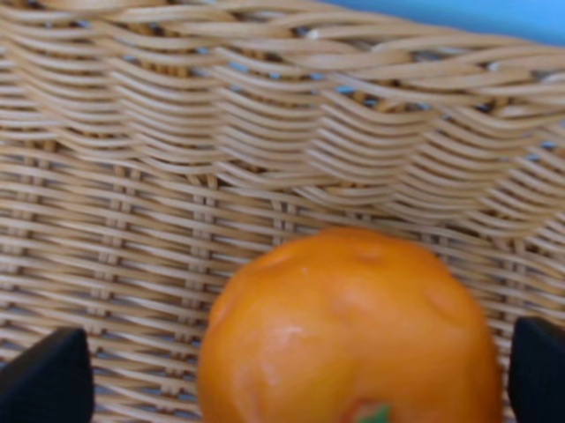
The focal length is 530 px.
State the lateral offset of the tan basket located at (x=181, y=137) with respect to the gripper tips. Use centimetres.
It's 3.2 cm to the left.
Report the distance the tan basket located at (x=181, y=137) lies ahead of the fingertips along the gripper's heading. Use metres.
Roughly 0.043 m ahead of the tips.
